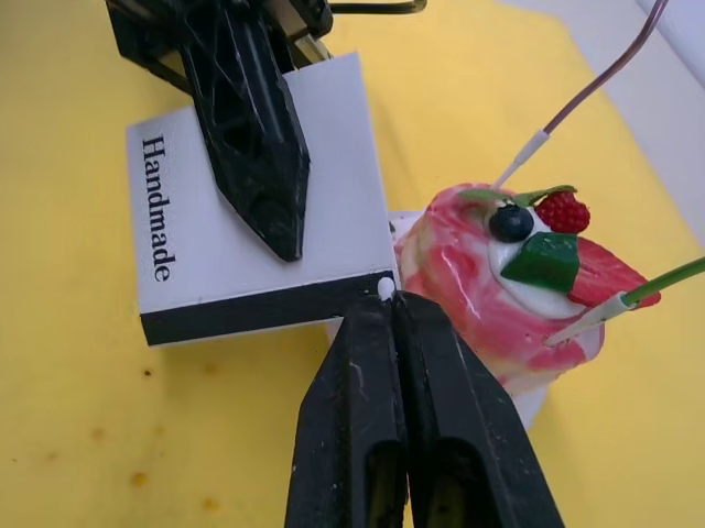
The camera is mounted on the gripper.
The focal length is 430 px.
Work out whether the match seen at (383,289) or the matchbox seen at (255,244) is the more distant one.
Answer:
the matchbox
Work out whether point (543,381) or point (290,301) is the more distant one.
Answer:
point (543,381)
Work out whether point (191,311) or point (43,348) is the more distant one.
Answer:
point (43,348)
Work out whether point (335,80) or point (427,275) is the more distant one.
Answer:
point (427,275)
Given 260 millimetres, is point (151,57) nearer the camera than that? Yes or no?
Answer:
yes
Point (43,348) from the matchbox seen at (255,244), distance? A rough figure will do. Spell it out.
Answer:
eighty-nine millimetres
